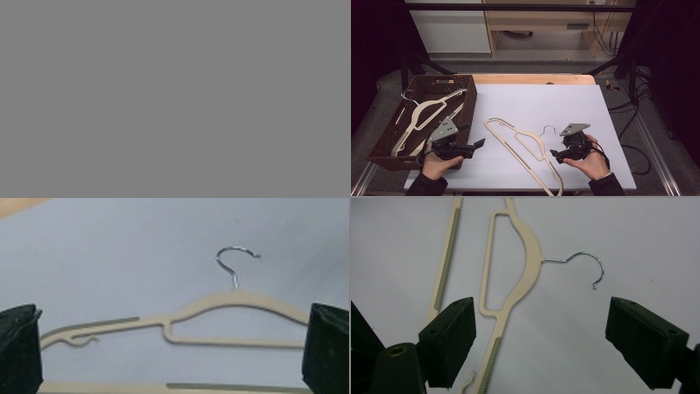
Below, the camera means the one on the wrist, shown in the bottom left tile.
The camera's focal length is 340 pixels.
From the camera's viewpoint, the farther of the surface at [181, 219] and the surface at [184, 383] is the surface at [181, 219].
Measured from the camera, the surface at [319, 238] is 455 millimeters away.
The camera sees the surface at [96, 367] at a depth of 287 millimeters.
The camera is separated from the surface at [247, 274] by 394 millimeters.
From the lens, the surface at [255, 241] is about 440 millimeters away.
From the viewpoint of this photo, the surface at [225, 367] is 300 millimeters away.
